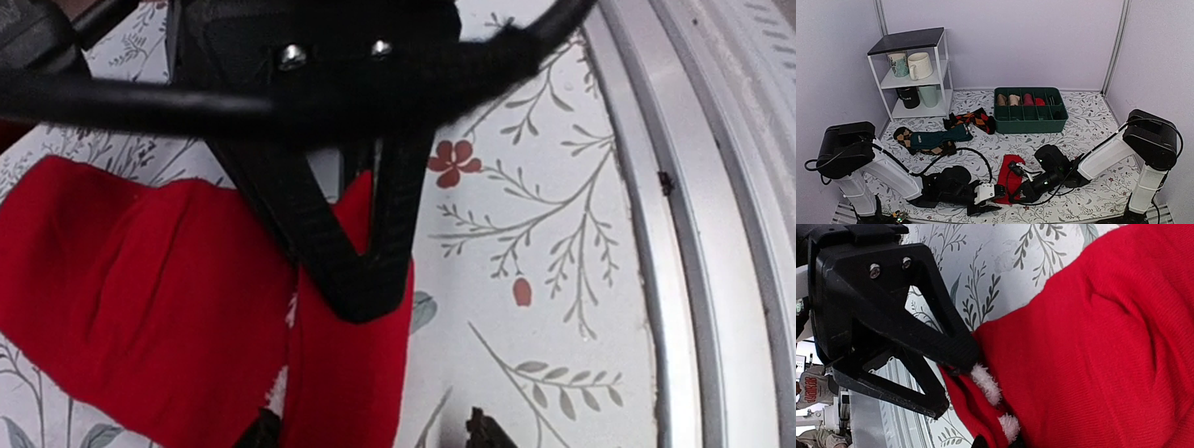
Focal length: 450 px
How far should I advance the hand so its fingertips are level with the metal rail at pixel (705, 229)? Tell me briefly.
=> The metal rail at pixel (705, 229): 4.0 cm.
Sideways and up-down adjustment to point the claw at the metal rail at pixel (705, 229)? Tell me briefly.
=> I'd say 10.5 cm to the right and 3.2 cm up.
